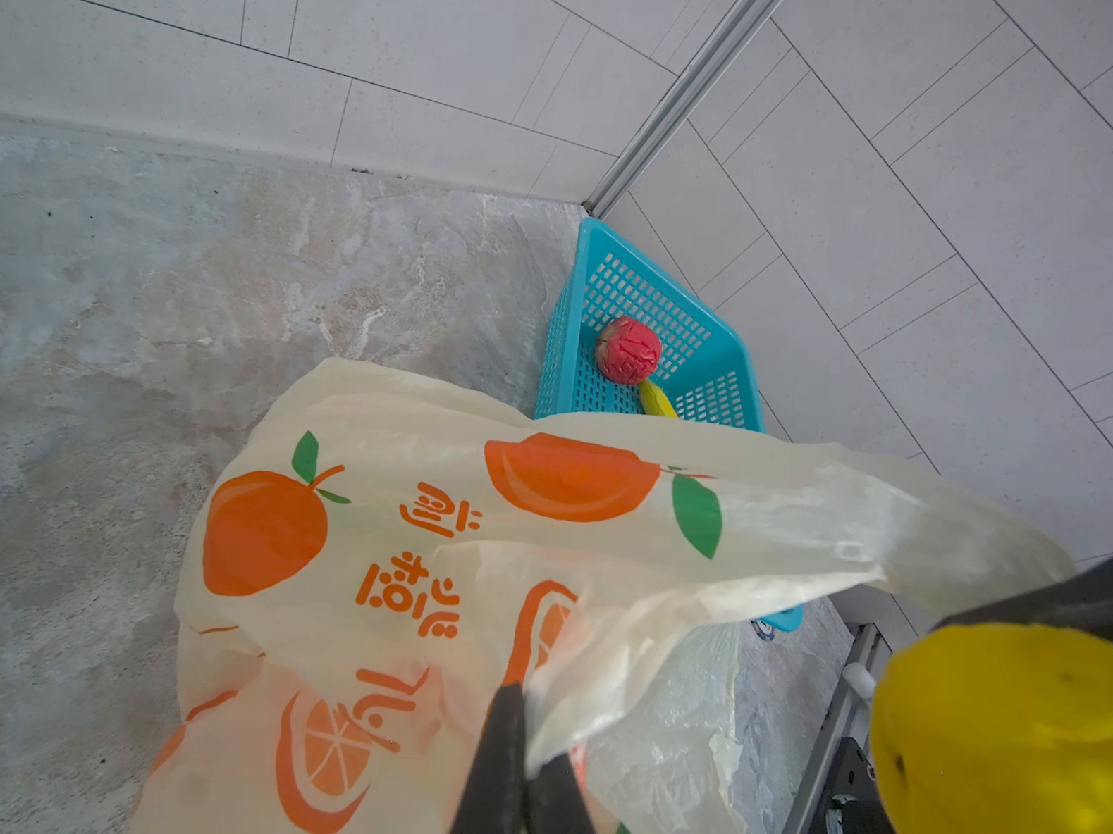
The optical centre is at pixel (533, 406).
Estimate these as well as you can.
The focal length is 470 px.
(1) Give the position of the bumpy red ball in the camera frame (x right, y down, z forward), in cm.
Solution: (13.5, -9.1, 56.6)
